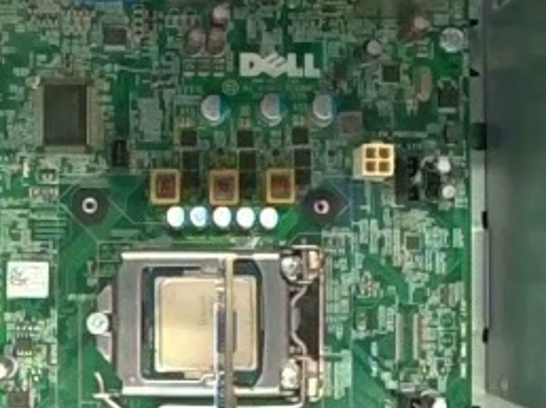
point-to-point distance the spot at pixel (274,140)–the spot at pixel (373,102) (m):
0.04
the spot at pixel (68,392) depth (m):
0.26
range the spot at pixel (238,110) to the spot at pixel (68,392) (m):
0.11
